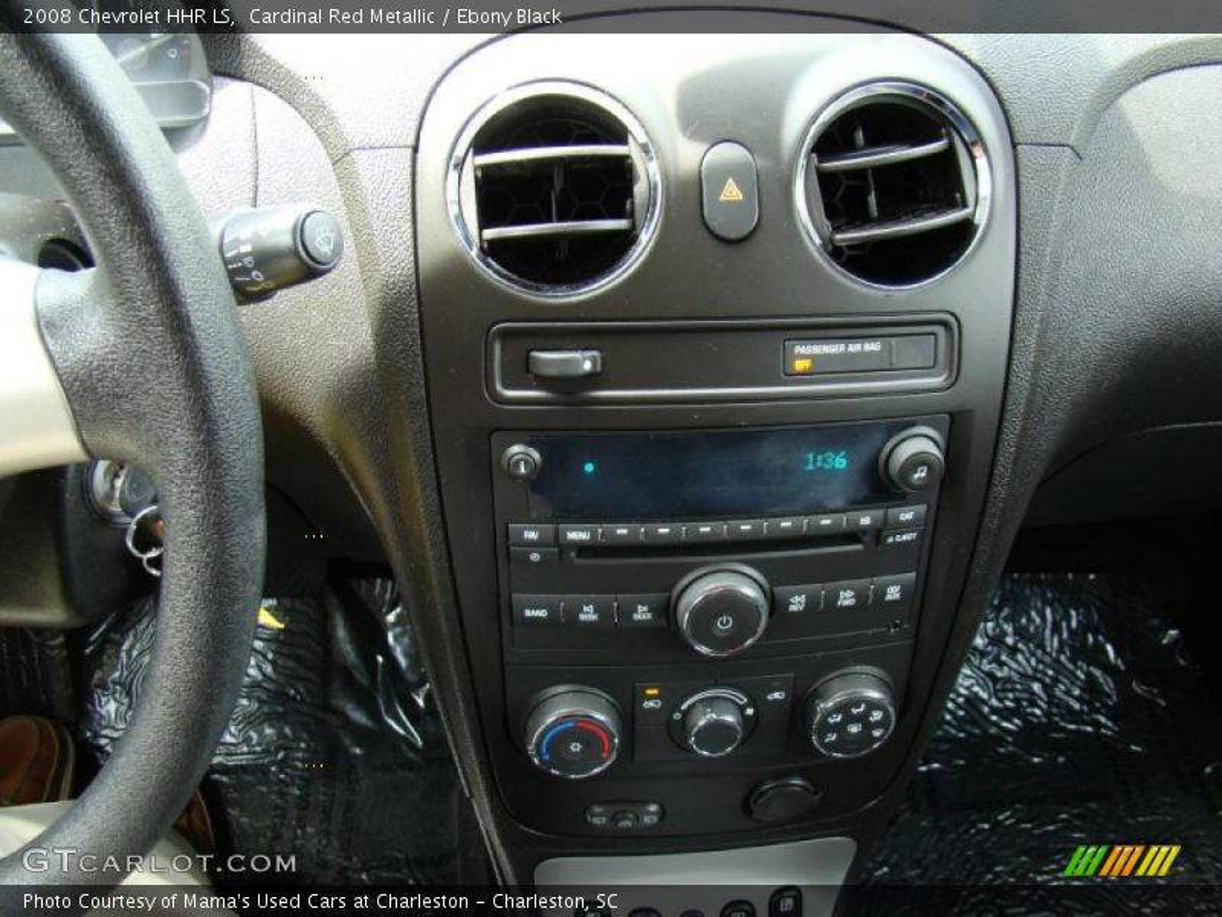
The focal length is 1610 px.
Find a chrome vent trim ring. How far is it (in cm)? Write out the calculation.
Location: (527, 155)
Endpoints: (446, 185), (662, 190)
Apparent size = sqrt((662 - 446)**2 + (190 - 185)**2) = 216 px
Physical size ~ 9.6 cm
Distance from the camera = focal length * physical size / apparent size = 1610 * 9.6 / 216 = 71.6 cm
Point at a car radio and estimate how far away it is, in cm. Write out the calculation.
Location: (711, 537)
Endpoints: (503, 555), (931, 518)
Apparent size = sqrt((931 - 503)**2 + (555 - 518)**2) = 430 px
Physical size ~ 20.7 cm
Distance from the camera = focal length * physical size / apparent size = 1610 * 20.7 / 430 = 77.5 cm
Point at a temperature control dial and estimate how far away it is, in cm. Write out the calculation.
Location: (573, 732)
Endpoints: (526, 734), (619, 729)
Apparent size = sqrt((619 - 526)**2 + (734 - 729)**2) = 93 px
Physical size ~ 4.8 cm
Distance from the camera = focal length * physical size / apparent size = 1610 * 4.8 / 93 = 83.1 cm
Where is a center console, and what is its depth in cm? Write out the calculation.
Location: (709, 416)
Endpoints: (678, 850), (727, 12)
Apparent size = sqrt((727 - 678)**2 + (850 - 12)**2) = 839 px
Physical size ~ 39.3 cm
Distance from the camera = focal length * physical size / apparent size = 1610 * 39.3 / 839 = 75.4 cm
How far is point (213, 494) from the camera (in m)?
0.602
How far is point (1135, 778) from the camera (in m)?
1.206
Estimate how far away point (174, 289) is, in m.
0.581
